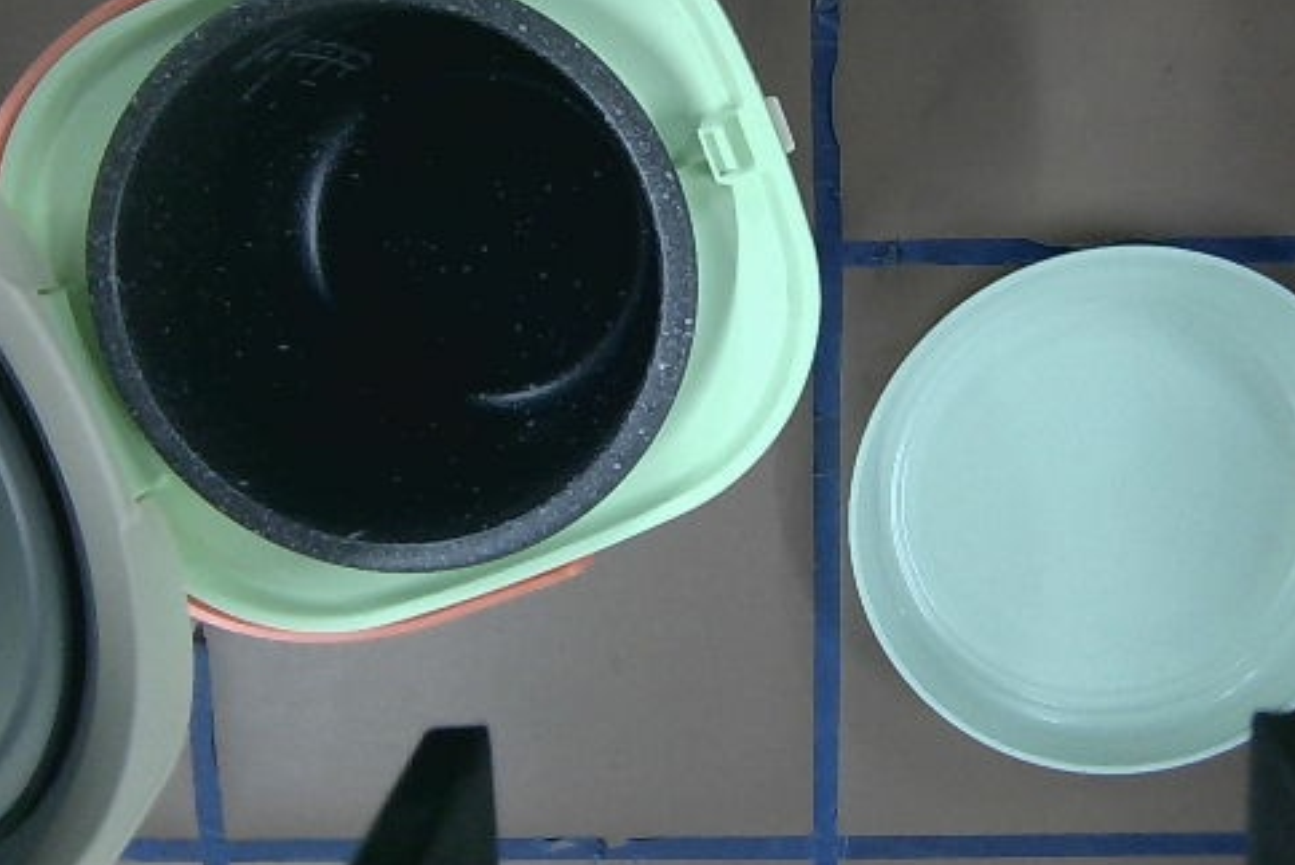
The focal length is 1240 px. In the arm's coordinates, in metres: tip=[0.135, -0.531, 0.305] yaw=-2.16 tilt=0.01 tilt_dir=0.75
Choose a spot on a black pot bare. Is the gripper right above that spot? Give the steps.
Black pot bare: pixel (378, 266)
Where the gripper would land: (815, 374)
Gap right in the picture ≈ -0.146 m
Gap up in the picture ≈ 0.048 m
Picture right, in the arm's axes = (cos(yaw), sin(yaw)) = (cos(-2.16), sin(-2.16)) = (-0.556, -0.831)
Picture up, in the arm's axes = (-sin(yaw), cos(yaw)) = (0.831, -0.556)
Move = gap right × picture right + gap up × picture up = -0.146 × (-0.556, -0.831) + 0.048 × (0.831, -0.556) = (0.121, 0.095) m
Goal = tip + move = (0.135, -0.531) + (0.121, 0.095) = (0.256, -0.436) m
Distance to move = √(0.121² + 0.095²) = 0.154 m
Lined up (within 0.02 m)? 0.154 ≥ 0.02, so no
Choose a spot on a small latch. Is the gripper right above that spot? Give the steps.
Small latch: pixel (734, 140)
Where the gripper would land: (815, 374)
Gap right in the picture ≈ -0.022 m
Gap up in the picture ≈ 0.083 m
Picture right, in the arm's axes = (cos(yaw), sin(yaw)) = (cos(-2.16), sin(-2.16)) = (-0.556, -0.831)
Picture up, in the arm's axes = (-sin(yaw), cos(yaw)) = (0.831, -0.556)
Move = gap right × picture right + gap up × picture up = -0.022 × (-0.556, -0.831) + 0.083 × (0.831, -0.556) = (0.081, -0.028) m
Goal = tip + move = (0.135, -0.531) + (0.081, -0.028) = (0.216, -0.559) m
Distance to move = √(0.081² + (-0.028)²) = 0.086 m
Lined up (within 0.02 m)? 0.086 ≥ 0.02, so no
